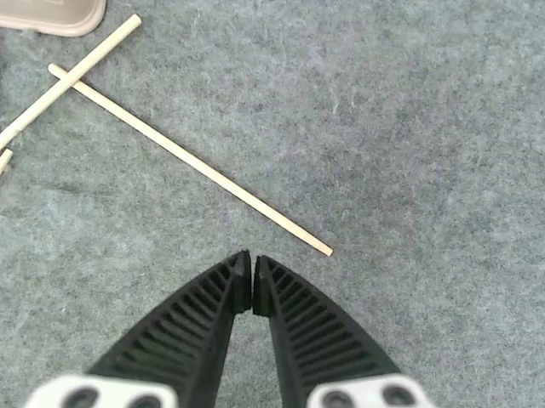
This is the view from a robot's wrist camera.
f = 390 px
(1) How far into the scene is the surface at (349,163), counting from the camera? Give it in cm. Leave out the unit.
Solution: 22.7
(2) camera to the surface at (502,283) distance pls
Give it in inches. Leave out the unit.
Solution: 9.0
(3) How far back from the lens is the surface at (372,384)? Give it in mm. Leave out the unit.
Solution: 75
